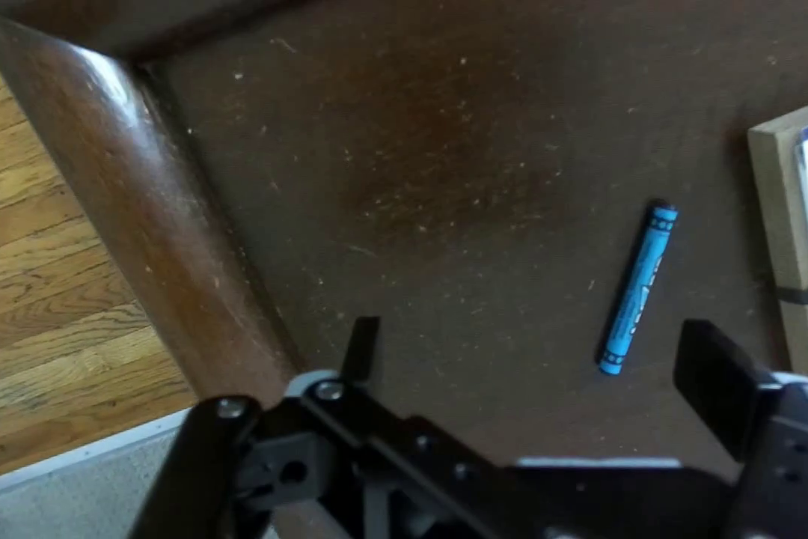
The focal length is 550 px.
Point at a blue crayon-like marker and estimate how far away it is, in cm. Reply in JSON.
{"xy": [664, 212], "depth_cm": 21.3}
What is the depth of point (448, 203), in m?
0.21
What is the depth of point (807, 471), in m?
0.09
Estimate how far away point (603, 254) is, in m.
0.23
